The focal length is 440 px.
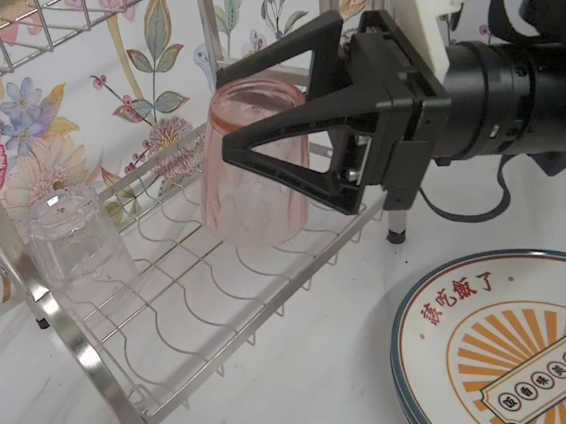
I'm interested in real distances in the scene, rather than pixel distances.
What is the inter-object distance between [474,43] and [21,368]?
1.459ft

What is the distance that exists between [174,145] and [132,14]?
174 millimetres

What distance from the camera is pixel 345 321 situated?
0.416 m

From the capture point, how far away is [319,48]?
0.281 meters

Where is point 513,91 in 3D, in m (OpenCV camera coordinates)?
(0.111, -0.056, 0.262)

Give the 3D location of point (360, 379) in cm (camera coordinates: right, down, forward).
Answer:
(5.7, 12.5, 37.1)

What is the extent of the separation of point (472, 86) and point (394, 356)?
0.589 feet

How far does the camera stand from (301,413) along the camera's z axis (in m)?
0.351

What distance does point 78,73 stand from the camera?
502 millimetres

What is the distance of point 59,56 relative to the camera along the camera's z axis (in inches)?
18.86

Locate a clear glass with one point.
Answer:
(79, 251)

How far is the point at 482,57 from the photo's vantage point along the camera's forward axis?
26.4cm

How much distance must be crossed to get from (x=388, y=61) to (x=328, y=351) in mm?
239

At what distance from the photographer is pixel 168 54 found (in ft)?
1.951

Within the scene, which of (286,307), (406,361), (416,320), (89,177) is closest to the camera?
(406,361)

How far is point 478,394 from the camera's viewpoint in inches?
13.31

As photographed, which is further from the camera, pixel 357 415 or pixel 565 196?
pixel 565 196

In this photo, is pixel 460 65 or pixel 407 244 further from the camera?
pixel 407 244
